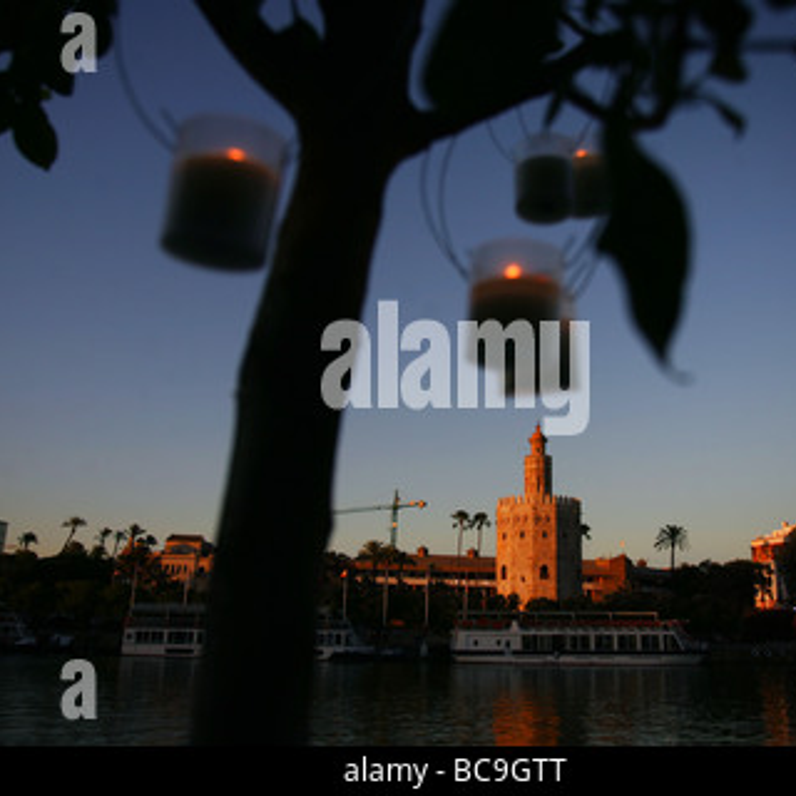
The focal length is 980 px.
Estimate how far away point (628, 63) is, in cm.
45.3
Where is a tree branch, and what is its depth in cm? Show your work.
Location: (496, 105)
Endpoints: (411, 143), (595, 46)
Size in the image = sqrt((595 - 411)**2 + (143 - 46)**2) = 208 px
Actual size ~ 13.1 cm
Depth = focal length * actual size / size in the image = 980 * 13.1 / 208 = 61.7 cm
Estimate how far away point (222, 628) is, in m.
0.511
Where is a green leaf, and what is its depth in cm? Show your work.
Location: (645, 237)
Endpoints: (625, 120), (667, 361)
Size in the image = sqrt((667 - 625)**2 + (361 - 120)**2) = 245 px
Actual size ~ 9.7 cm
Depth = focal length * actual size / size in the image = 980 * 9.7 / 245 = 38.8 cm
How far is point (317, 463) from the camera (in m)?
0.542
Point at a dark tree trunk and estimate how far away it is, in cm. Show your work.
Location: (287, 453)
Endpoints: (237, 742), (342, 130)
Size in the image = sqrt((342 - 237)**2 + (742 - 130)**2) = 621 px
Actual size ~ 34.0 cm
Depth = focal length * actual size / size in the image = 980 * 34.0 / 621 = 53.7 cm
